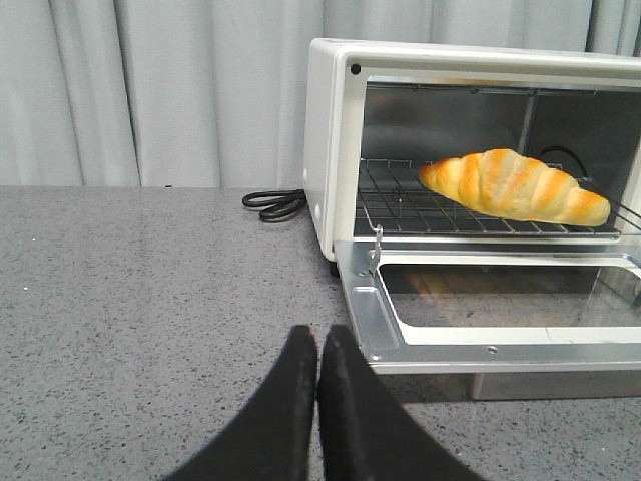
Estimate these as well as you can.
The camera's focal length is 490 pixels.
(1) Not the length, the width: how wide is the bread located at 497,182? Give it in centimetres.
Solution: 5.4 centimetres
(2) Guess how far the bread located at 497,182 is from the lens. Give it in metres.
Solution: 0.408 metres
